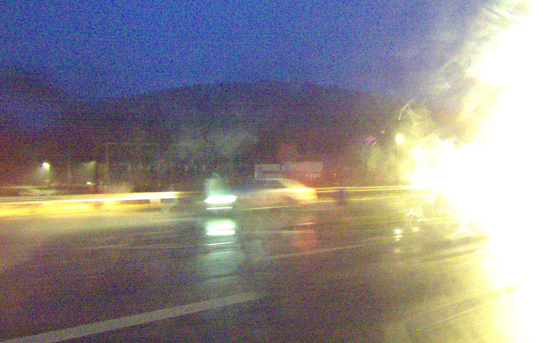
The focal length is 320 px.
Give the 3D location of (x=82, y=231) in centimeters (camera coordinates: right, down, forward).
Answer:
(-500, 152, 809)

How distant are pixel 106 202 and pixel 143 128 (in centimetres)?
1519

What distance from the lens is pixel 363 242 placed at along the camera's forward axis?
7.37m

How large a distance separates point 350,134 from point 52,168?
86236 millimetres

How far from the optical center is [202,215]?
11636 millimetres

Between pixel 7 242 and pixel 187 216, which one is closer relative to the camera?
pixel 7 242

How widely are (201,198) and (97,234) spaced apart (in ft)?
33.9

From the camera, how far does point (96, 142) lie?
3531cm

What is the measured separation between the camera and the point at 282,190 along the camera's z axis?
1356 cm

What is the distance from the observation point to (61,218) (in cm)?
1069

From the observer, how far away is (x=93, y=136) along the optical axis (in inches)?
1382

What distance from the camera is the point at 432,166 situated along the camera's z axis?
115 ft

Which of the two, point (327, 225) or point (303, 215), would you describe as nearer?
point (327, 225)

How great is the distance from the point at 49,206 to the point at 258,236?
33.5 ft

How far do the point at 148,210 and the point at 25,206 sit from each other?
4.74 meters

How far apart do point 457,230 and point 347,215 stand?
3150 mm

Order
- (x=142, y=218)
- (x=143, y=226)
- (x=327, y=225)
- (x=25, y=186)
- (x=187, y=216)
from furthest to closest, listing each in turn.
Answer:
(x=25, y=186), (x=187, y=216), (x=142, y=218), (x=327, y=225), (x=143, y=226)

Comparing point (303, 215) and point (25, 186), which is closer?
point (303, 215)

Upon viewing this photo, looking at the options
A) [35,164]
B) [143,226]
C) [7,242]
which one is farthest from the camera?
[35,164]

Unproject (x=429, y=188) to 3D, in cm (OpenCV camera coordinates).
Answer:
(1527, 164, 3151)

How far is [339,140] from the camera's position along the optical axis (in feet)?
34.7

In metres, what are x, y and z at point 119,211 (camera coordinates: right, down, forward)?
(-6.91, 1.72, 13.97)

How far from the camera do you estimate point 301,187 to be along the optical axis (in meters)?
14.2
